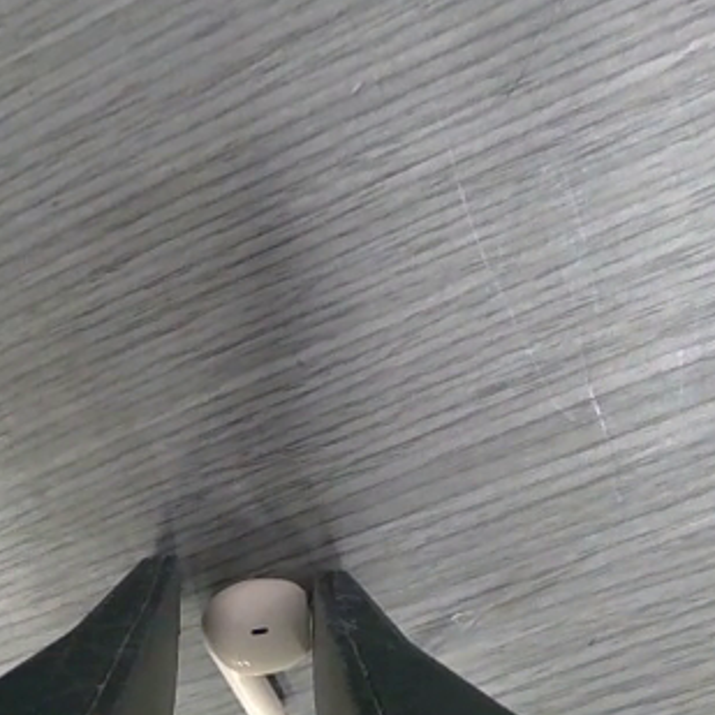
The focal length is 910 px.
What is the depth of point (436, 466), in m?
0.141
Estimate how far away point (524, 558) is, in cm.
14.6
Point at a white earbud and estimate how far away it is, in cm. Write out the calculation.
Pixel: (258, 623)
Endpoints: (214, 657), (301, 657)
Size in pixels = 301 - 214 = 87 px
Physical size ≈ 1.4 cm
Depth = focal length × physical size / size in pixels = 910 × 1.4 / 87 = 14.6 cm
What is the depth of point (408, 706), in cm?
8.8
